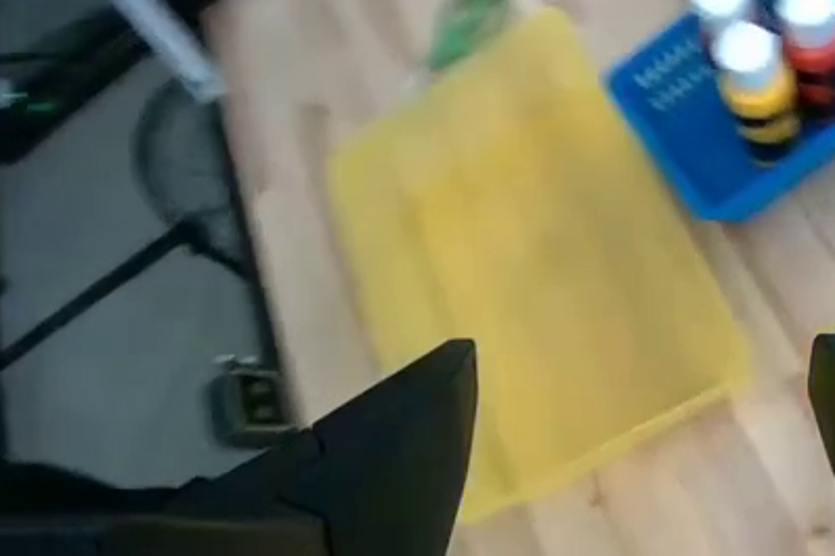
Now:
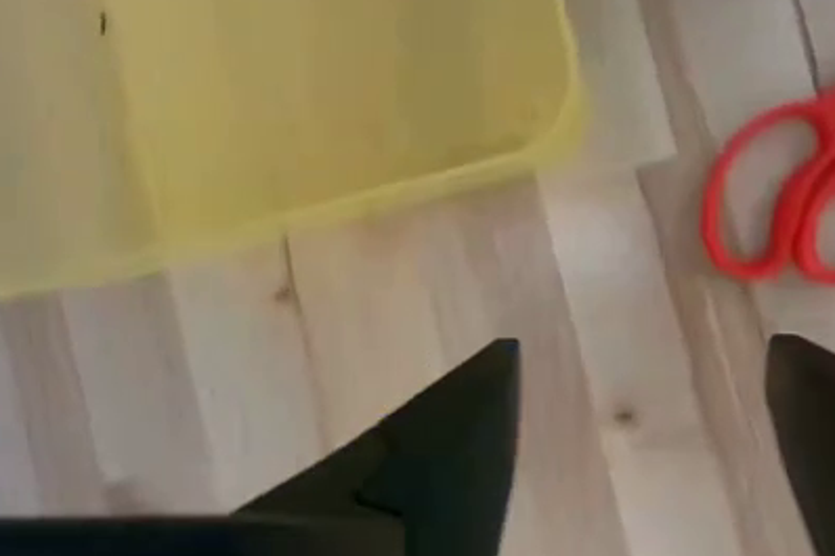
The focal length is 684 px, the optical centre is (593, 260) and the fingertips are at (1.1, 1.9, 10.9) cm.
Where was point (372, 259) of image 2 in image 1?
[644, 467]
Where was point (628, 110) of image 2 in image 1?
[769, 347]
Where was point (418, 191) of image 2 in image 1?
[666, 421]
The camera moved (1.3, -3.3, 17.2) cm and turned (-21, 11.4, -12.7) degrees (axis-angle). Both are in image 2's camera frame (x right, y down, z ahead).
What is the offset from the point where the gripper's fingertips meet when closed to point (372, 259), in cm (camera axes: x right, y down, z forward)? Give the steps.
In image 1: (644, 467)
Lens distortion: small
Without the rotation = (644, 467) rotated by (21, -11.4, 12.7) degrees = (490, 203)
Disparity in x = 490 − 372 = 118 px
Pixels from centre = 490 − 593 = -103 px
Depth = (focal length × move right − pixels from centre × move ahead) ÷ disparity = (684 × 1.3 − (-103) × 17.2) ÷ 118 = (889.2 − (-1771.6)) ÷ 118 = 2660.8 ÷ 118 = 22.5 cm
Right of the camera = (x − centre x) × depth ÷ focal length = (372 − 593) × 22.5 ÷ 684 = -7.3 cm
Down from the camera = (y − centre y) × depth ÷ focal length = (259 − 260) × 22.5 ÷ 684 = 0.0 cm
From the fingertips = (right, down, depth) − fingertips = (-7.3, 0.0, 22.5) − (1.1, 1.9, 10.9) = (-8.4, -1.9, 11.6) cm
Between the fingers? no
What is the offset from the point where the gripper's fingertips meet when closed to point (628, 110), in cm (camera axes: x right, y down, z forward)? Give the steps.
In image 1: (769, 347)
Lens distortion: small
Without the rotation = (769, 347) rotated by (21, -11.4, 12.7) degrees = (635, 117)
Disparity in x = 635 − 628 = 7 px, too small to triangulate
Depth ≈ 21.1 cm
Right of the camera = (x − centre x) × depth ÷ focal length = (628 − 593) × 21.1 ÷ 684 = 1.1 cm
Down from the camera = (y − centre y) × depth ÷ focal length = (110 − 260) × 21.1 ÷ 684 = -4.6 cm
From the fingertips = (right, down, depth) − fingertips = (1.1, -4.6, 21.1) − (1.1, 1.9, 10.9) = (0.0, -6.5, 10.2) cm
Between the fingers? no
